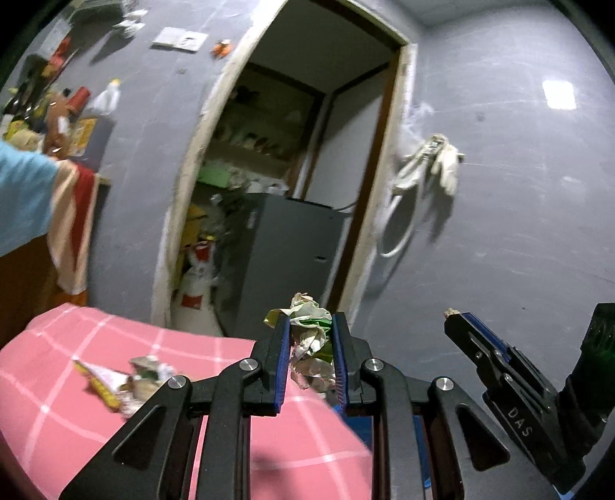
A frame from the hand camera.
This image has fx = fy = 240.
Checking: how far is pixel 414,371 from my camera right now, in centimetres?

74.0 cm.

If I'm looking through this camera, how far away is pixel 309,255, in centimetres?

124.8 cm.

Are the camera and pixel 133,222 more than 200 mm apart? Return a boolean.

True

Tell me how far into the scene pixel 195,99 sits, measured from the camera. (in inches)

20.4 in.

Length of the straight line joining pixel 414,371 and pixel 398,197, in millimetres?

641 mm.

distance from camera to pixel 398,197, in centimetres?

78.2 cm.

